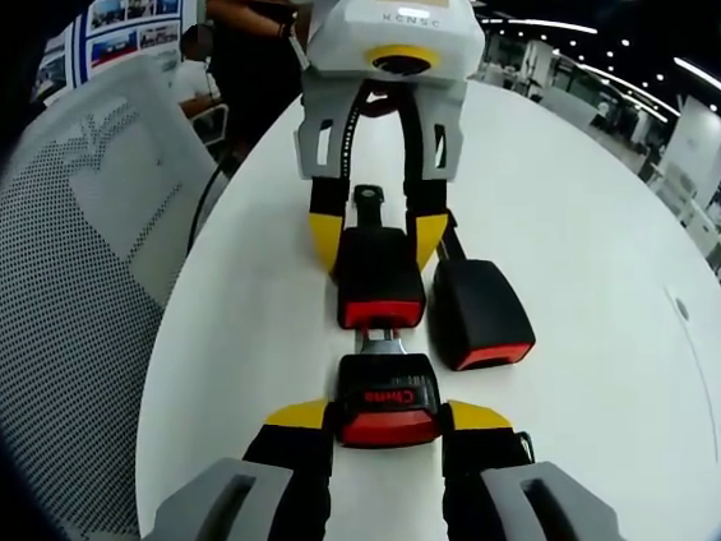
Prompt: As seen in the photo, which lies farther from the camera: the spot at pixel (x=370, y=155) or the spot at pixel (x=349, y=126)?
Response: The spot at pixel (x=370, y=155)

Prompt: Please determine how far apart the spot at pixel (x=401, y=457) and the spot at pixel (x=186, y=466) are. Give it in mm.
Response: 126 millimetres

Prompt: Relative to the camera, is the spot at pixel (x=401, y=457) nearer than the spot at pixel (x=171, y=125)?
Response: Yes

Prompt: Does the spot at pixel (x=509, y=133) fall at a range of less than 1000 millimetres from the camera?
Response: Yes

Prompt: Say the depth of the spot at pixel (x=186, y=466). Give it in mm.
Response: 102 millimetres

